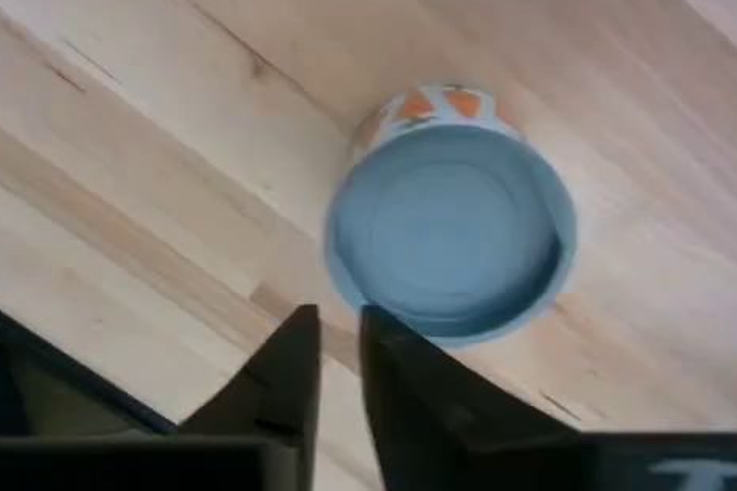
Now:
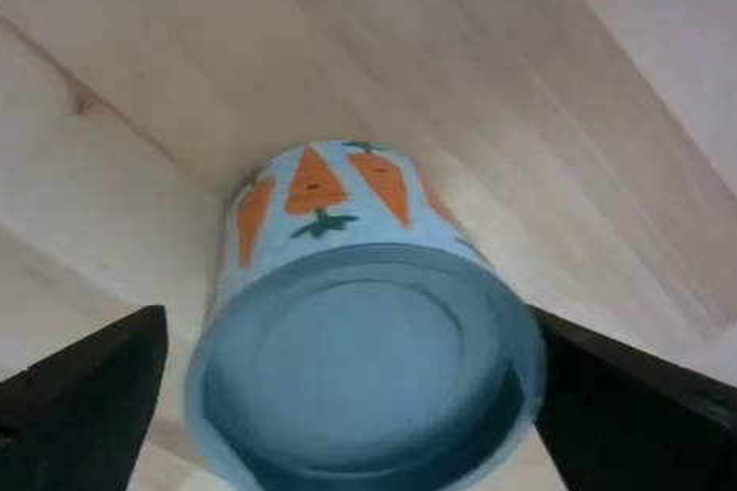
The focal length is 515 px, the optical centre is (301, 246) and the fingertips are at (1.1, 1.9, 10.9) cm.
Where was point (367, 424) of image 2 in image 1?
[451, 277]
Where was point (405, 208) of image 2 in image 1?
[473, 113]
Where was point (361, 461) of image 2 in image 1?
[447, 307]
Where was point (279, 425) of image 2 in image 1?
[385, 275]
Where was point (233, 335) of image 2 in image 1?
[352, 200]
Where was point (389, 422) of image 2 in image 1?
[467, 276]
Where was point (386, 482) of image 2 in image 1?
[465, 323]
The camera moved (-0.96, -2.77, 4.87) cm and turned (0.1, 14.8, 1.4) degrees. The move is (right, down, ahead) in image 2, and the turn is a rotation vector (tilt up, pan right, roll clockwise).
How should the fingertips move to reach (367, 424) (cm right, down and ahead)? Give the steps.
In image 1: (451, 277)
Lens distortion: small
With the camera's turn undone = (451, 277) rotated by (-0.1, -14.8, -1.4) degrees = (315, 275)
Disparity in y = 275 - 424 = -149 px
Pixels from centre = 275 - 246 = 29 px
Depth = (focal length * move down - pixels from centre * move ahead) / disparity = (515 * (-2.77) - 29 * 4.87) / (-149) = (-1426.55 - 141.23) / (-149) = -1567.78 / (-149) = 10.5 cm
Right of the camera = (x - centre x) * depth / focal length = (367 - 301) * 10.5 / 515 = 1.3 cm
Down from the camera = (y - centre y) * depth / focal length = (424 - 246) * 10.5 / 515 = 3.6 cm
From the fingertips = (right, down, depth) - fingertips = (1.3, 3.6, 10.5) - (1.1, 1.9, 10.9) = (0.2, 1.7, -0.4) cm
Would the fingertips close on that exact spot? maybe
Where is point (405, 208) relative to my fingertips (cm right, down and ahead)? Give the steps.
In image 1: (473, 113)
Lens distortion: small
With the camera's turn undone = (473, 113) rotated by (-0.1, -14.8, -1.4) degrees = (331, 118)
Disparity in y = 118 - 208 = -90 px
Pixels from centre = 118 - 246 = -128 px
Depth = (focal length * move down - pixels from centre * move ahead) / disparity = (515 * (-2.77) - (-128) * 4.87) / (-90) = (-1426.55 - (-623.36)) / (-90) = -803.19 / (-90) = 8.9 cm
Right of the camera = (x - centre x) * depth / focal length = (405 - 301) * 8.9 / 515 = 1.8 cm
Down from the camera = (y - centre y) * depth / focal length = (208 - 246) * 8.9 / 515 = -0.7 cm
From the fingertips = (right, down, depth) - fingertips = (1.8, -0.7, 8.9) - (1.1, 1.9, 10.9) = (0.7, -2.6, -2.0) cm
Would the fingertips close on that exact spot? no
